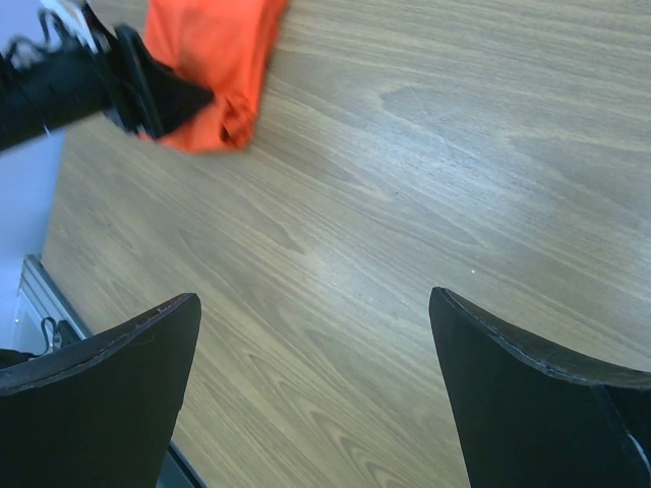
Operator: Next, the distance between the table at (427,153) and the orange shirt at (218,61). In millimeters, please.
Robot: 244 mm.
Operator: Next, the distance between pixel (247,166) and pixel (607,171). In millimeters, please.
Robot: 305 mm.
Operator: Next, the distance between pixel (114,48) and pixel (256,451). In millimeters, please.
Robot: 400 mm.
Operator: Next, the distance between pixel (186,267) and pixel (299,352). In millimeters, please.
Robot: 185 mm.
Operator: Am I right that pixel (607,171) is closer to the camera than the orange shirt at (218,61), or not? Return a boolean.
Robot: True
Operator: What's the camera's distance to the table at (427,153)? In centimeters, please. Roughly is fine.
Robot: 30 cm.
